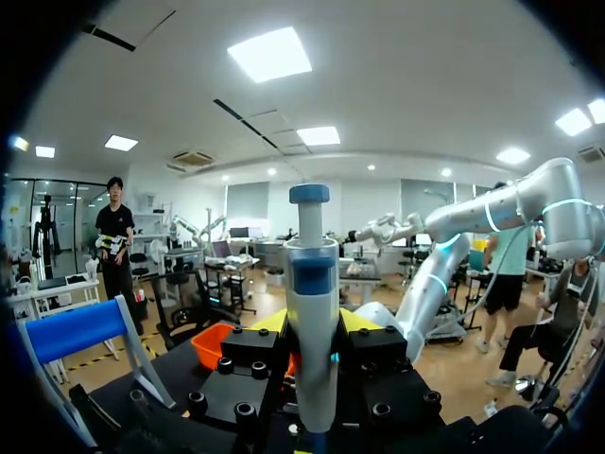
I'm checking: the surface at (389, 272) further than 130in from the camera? Yes.
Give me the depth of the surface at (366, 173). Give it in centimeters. 462.3
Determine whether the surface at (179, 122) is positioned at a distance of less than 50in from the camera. No.
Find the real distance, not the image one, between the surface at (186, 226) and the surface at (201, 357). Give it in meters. 2.518
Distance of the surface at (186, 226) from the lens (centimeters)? 243.6
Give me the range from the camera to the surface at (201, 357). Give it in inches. 17.2
